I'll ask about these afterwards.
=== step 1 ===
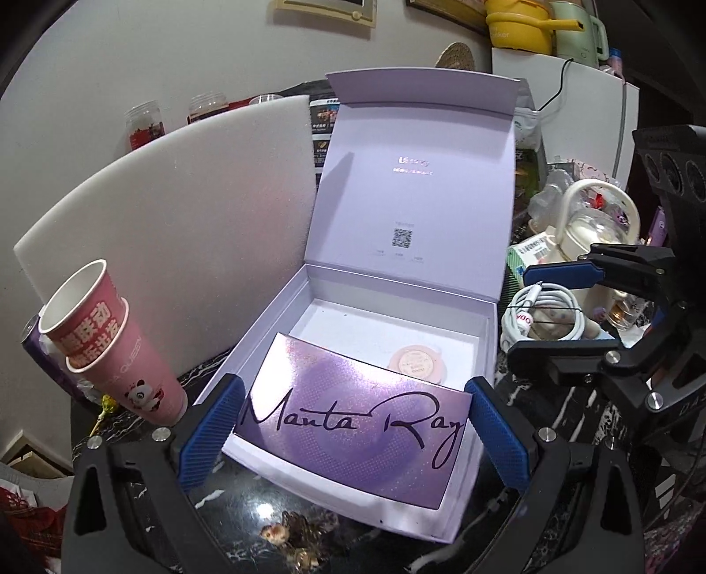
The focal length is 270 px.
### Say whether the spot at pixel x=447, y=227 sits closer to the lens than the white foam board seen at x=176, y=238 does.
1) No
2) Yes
1

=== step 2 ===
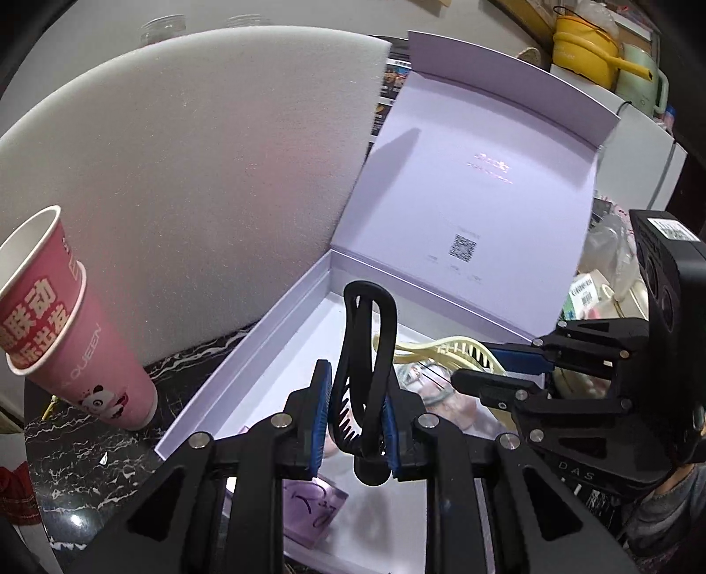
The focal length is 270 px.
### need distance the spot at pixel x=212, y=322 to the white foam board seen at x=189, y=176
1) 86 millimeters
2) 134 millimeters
2

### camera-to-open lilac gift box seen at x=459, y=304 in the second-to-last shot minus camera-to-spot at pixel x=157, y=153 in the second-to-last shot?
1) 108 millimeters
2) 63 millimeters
1

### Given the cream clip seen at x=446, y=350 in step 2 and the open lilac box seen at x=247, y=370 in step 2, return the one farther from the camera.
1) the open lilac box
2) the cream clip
1

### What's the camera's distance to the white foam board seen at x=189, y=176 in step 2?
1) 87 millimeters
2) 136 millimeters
2

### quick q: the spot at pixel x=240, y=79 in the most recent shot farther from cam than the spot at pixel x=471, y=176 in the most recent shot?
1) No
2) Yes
1

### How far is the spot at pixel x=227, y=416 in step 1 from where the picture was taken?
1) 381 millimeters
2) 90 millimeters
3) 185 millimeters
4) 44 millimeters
2

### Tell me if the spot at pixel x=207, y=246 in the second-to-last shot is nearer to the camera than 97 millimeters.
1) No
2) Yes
1

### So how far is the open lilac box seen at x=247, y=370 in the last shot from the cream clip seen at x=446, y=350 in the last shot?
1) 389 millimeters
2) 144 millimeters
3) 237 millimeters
2

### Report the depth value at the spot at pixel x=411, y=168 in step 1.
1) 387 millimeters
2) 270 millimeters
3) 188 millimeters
2

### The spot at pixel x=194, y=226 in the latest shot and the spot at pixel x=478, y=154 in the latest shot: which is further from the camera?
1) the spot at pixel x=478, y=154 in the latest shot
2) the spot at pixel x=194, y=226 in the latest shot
1

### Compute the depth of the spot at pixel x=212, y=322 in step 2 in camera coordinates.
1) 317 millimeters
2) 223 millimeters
2

